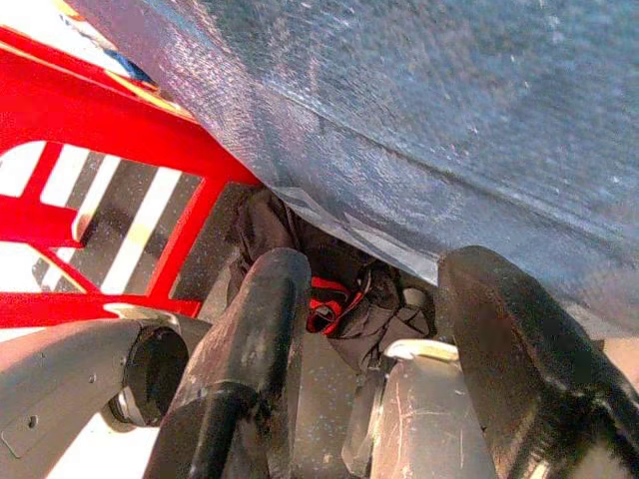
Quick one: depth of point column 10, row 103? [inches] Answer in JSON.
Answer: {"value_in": 14.4}
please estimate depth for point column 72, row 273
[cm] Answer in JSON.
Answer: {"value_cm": 83.1}
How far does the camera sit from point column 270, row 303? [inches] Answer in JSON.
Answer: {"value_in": 2.7}
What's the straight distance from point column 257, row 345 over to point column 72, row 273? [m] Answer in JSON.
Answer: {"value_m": 0.921}
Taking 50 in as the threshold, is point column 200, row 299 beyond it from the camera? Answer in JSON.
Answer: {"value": false}
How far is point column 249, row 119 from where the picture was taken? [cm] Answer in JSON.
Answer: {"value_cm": 22.8}
